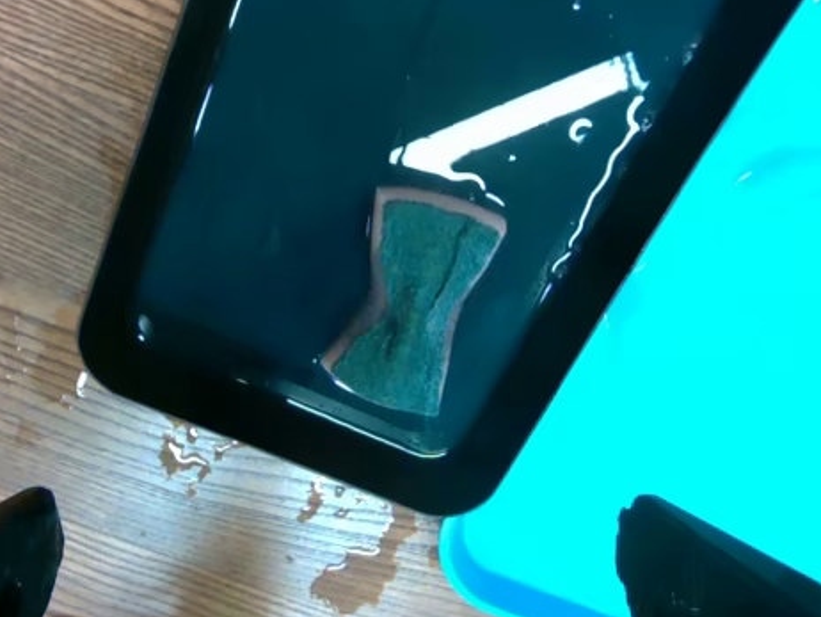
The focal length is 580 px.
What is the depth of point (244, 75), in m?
0.231
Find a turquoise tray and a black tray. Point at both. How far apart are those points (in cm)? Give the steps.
Turquoise tray: pixel (784, 315), depth ≈ 26.1 cm
Black tray: pixel (215, 207), depth ≈ 24.8 cm
Offset in the image plane ≈ 26.1 cm
Depth offset = 26.1 - 24.8 = 1.3 cm
Distance = sqrt(offset in the image plane^2 + depth offset^2) = sqrt(26.1^2 + 1.3^2) = 26.1 cm
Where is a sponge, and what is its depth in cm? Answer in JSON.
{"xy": [420, 301], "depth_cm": 23.6}
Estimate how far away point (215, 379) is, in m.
0.273
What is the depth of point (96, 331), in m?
0.240
